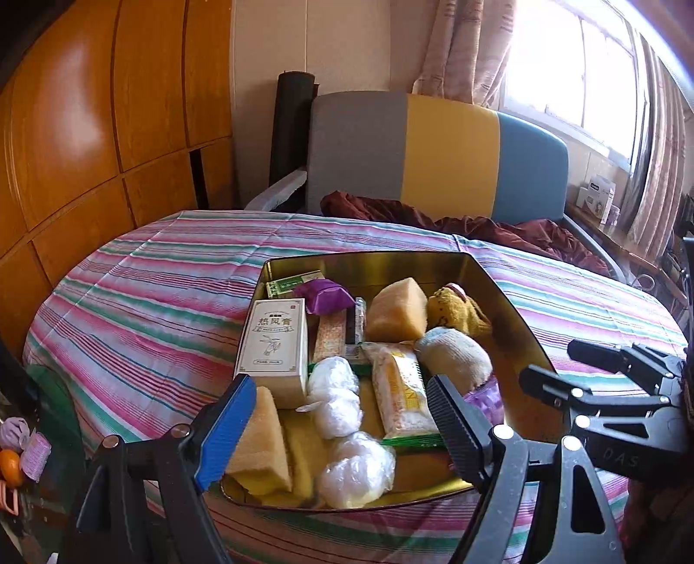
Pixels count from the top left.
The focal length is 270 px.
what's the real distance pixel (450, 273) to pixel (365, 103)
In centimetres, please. From pixel (450, 273) to pixel (365, 103) it is 84.9 cm.
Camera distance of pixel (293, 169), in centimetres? Relative to the camera, pixel (293, 169) sits at a depth of 101.6 cm.
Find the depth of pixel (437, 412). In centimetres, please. Looking through the camera, pixel (437, 412) is about 10.0 cm away.
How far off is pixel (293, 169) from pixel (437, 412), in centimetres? Straight-line distance, pixel (437, 412) to pixel (293, 169): 112.4 cm.
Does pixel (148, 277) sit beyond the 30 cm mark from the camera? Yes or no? Yes.
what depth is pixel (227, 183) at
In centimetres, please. Relative to the camera, pixel (227, 183) sits at a depth of 116.1 cm.
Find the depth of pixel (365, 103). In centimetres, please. In camera coordinates, pixel (365, 103) has a depth of 80.3 cm.
